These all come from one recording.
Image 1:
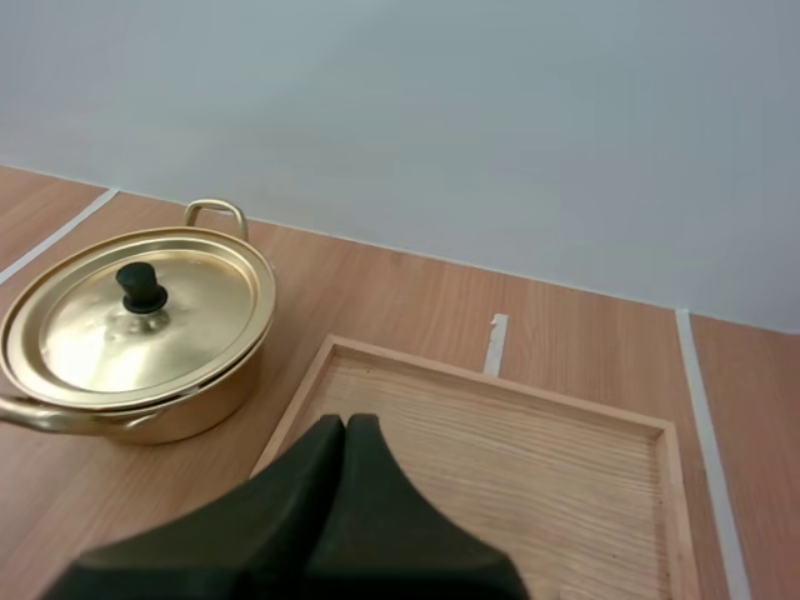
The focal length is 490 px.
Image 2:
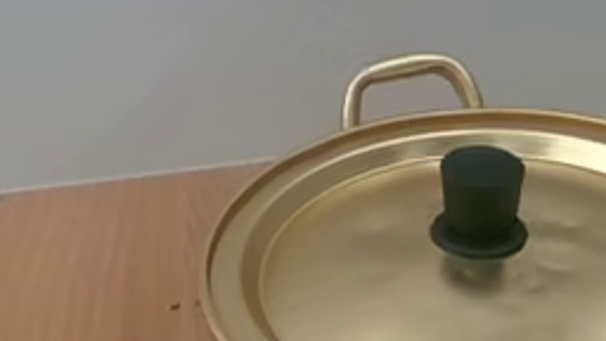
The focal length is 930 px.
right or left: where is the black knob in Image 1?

left

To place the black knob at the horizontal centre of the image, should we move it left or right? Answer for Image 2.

left

